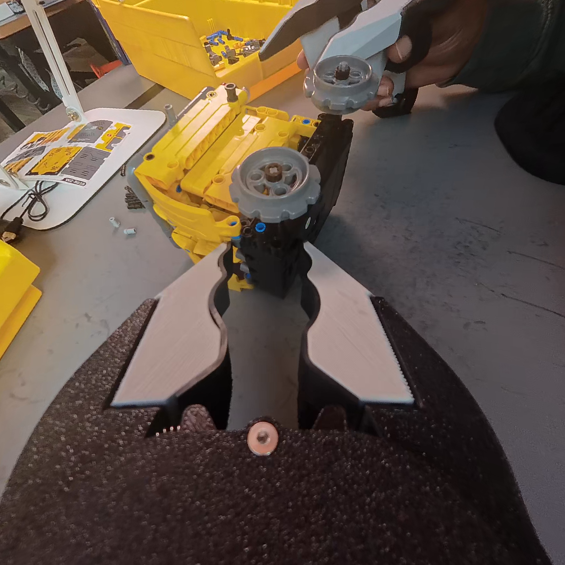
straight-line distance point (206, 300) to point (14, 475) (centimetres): 16
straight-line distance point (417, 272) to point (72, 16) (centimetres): 259
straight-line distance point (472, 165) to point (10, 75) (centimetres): 213
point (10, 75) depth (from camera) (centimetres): 126
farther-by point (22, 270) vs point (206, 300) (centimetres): 10
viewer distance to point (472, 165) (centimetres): 24
